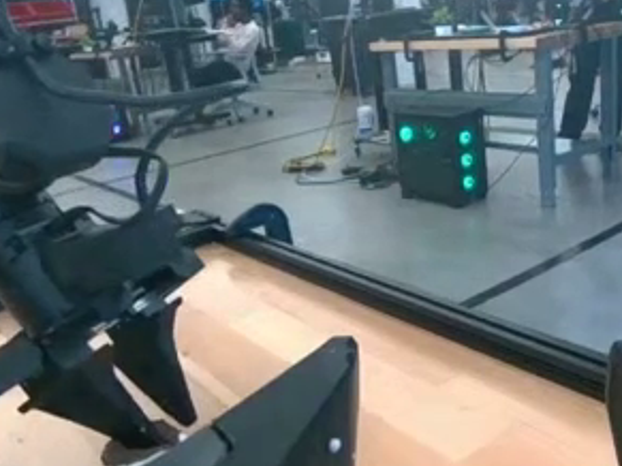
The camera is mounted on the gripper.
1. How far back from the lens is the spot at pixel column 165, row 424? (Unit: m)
0.457
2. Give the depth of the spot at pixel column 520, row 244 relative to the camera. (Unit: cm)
295.3
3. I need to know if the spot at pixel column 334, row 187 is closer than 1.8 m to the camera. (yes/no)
No
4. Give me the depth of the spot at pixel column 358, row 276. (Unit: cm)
63.4
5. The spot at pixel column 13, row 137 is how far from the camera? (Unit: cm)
37.0
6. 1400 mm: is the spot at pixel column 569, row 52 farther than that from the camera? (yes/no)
Yes
